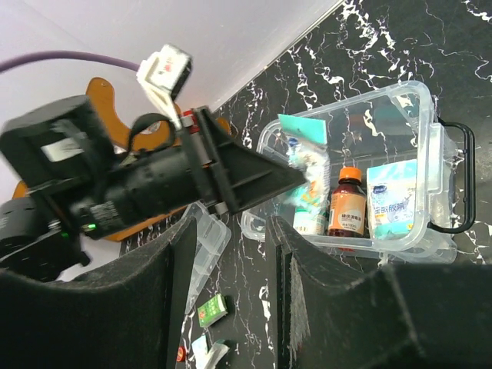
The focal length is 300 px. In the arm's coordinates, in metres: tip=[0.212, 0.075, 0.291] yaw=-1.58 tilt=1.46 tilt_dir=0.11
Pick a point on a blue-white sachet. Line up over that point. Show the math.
Blue-white sachet: pixel (392, 198)
Where the gripper would land: (424, 292)
Offset right in the picture ≈ 0.004 m
Offset up in the picture ≈ 0.101 m
Picture right, in the arm's axes = (cos(yaw), sin(yaw)) = (cos(-1.58), sin(-1.58)) = (-0.009, -1.000)
Picture up, in the arm's axes = (-sin(yaw), cos(yaw)) = (1.000, -0.009)
Move = offset right * picture right + offset up * picture up = 0.004 * (-0.009, -1.000) + 0.101 * (1.000, -0.009) = (0.101, -0.005) m
New position = tip + move = (0.212, 0.075) + (0.101, -0.005) = (0.313, 0.070) m
Distance to move = sqrt(0.101^2 + (-0.005)^2) = 0.101 m
Lined up already (within 0.02 m)? 0.101 >= 0.02, so no
